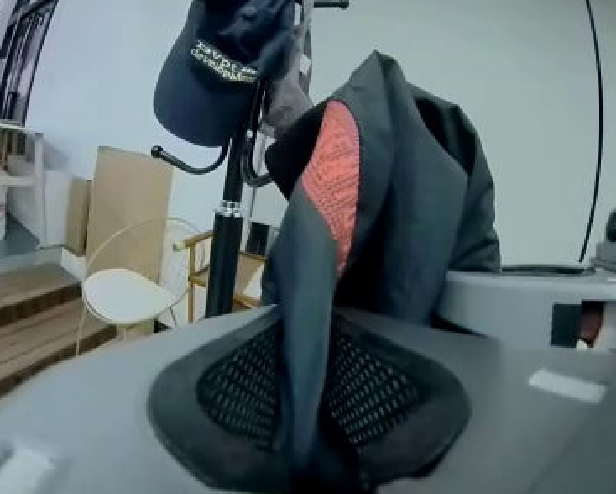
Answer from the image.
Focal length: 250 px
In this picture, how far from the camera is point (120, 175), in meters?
~1.165m
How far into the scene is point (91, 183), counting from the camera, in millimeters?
~1236mm
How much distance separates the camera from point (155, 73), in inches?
~39.3in
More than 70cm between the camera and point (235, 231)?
no
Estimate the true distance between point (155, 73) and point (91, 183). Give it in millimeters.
~800mm
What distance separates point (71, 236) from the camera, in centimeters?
~131.2cm
